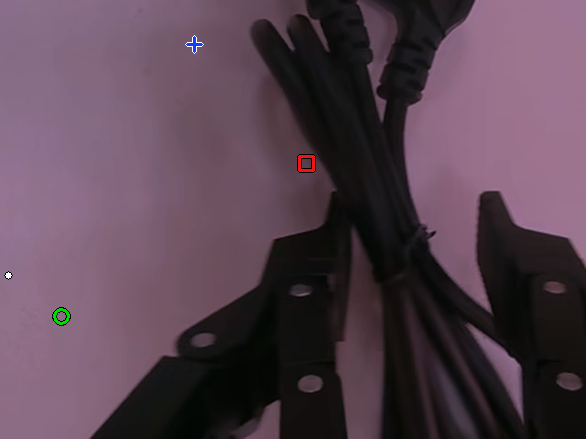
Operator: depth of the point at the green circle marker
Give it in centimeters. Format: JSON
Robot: {"result_cm": 16.5}
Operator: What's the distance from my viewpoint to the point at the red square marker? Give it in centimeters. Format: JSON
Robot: {"result_cm": 18.2}
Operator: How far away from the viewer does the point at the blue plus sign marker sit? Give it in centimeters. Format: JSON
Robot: {"result_cm": 17.7}
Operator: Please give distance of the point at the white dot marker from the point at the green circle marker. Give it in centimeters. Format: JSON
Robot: {"result_cm": 1.6}
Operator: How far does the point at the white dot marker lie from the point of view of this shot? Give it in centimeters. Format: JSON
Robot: {"result_cm": 16.4}
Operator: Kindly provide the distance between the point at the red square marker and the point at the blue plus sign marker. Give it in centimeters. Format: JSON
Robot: {"result_cm": 4.7}
